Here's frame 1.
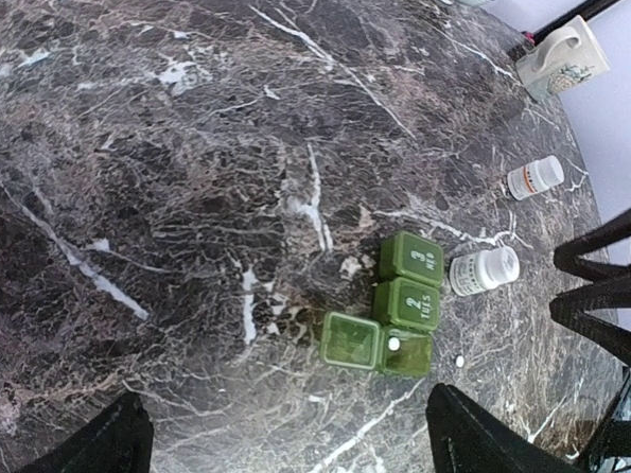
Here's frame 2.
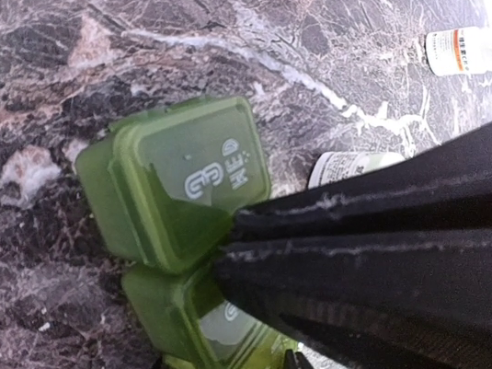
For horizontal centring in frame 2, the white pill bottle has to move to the left.
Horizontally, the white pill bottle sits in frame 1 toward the right.
